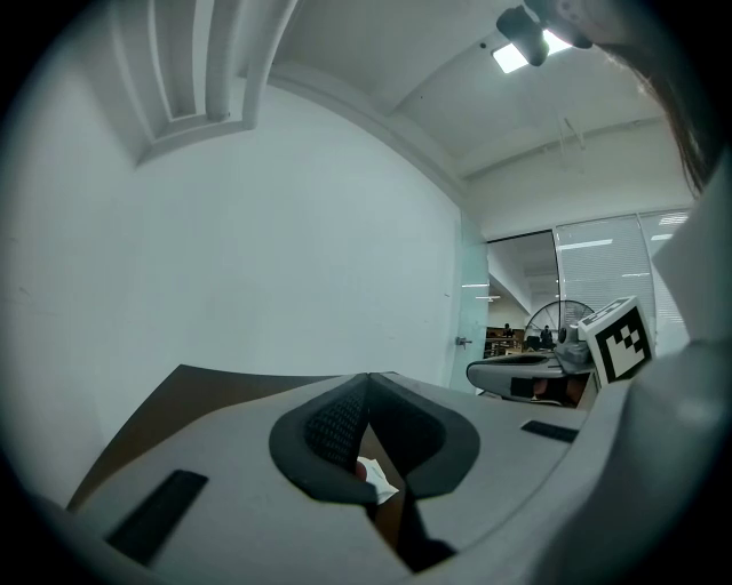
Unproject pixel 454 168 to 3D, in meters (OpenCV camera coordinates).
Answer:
(1.397, -1.999, 2.267)

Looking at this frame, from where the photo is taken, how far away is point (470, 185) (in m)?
2.439

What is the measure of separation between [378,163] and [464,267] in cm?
140.5

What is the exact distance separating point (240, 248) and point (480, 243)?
2608 mm

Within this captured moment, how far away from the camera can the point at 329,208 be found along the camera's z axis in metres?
0.935

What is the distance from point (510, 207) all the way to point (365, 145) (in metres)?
2.241

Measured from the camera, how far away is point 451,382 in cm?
157.1

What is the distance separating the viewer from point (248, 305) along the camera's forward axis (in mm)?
695

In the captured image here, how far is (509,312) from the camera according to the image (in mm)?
4996

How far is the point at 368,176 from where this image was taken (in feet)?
3.624

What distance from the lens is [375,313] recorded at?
109.9 centimetres

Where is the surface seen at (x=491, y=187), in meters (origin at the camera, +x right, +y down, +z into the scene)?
(1.952, -1.655, 2.150)

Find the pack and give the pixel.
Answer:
[379, 479]

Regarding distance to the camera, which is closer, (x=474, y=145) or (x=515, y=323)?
(x=474, y=145)

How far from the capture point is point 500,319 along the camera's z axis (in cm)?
499.2

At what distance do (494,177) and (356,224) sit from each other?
2.735m

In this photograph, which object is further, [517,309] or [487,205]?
[517,309]

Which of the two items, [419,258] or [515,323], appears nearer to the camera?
[419,258]
